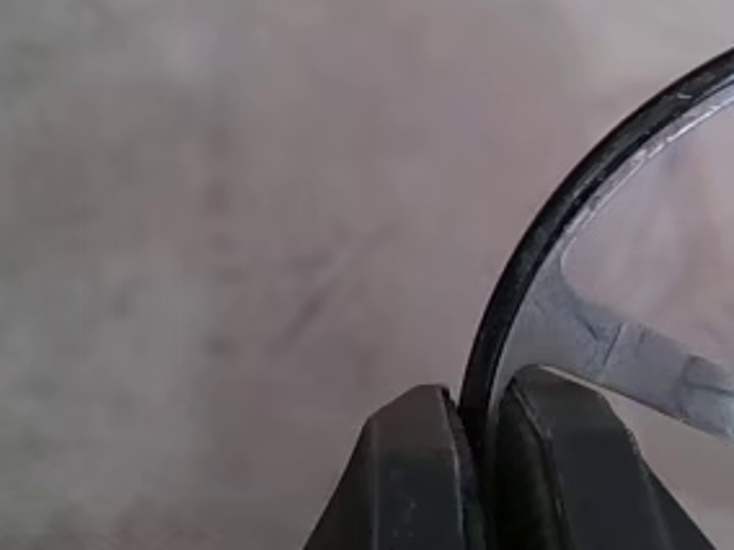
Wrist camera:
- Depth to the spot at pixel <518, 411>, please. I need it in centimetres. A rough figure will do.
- 8 cm
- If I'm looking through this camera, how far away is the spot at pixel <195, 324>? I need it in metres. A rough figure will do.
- 0.13 m
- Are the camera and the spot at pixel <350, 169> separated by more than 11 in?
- no
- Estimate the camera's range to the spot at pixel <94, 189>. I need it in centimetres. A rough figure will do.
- 13 cm
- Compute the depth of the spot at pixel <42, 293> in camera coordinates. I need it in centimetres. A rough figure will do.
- 12 cm
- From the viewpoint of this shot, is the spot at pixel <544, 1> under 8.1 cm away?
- no
